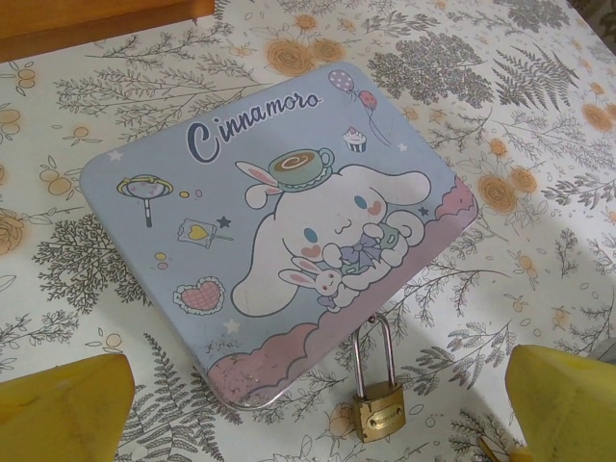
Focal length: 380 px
> Where is the padlock near 379,412 relative to my fingertips, in my own frame?
1: left 36 millimetres; up 109 millimetres; forward 73 millimetres 2: right 36 millimetres; up 109 millimetres; forward 73 millimetres 3: left 36 millimetres; down 109 millimetres; forward 73 millimetres 4: right 36 millimetres; down 109 millimetres; forward 73 millimetres
4
> Figure out the three-component gripper-frame offset to the pale blue cartoon tin near 279,183. (Unit: mm)
Left 18 millimetres; up 13 millimetres; forward 107 millimetres.
